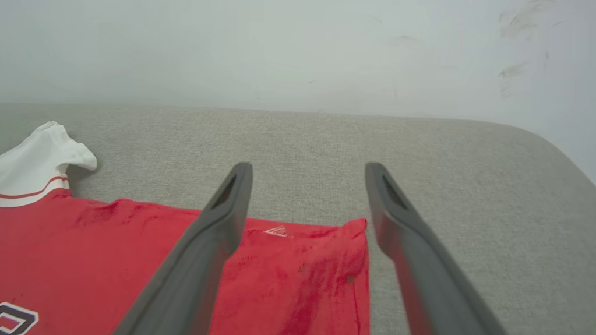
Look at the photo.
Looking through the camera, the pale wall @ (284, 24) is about 48 cm away.
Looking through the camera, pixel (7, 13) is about 51 cm away.
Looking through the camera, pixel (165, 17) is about 49 cm away.
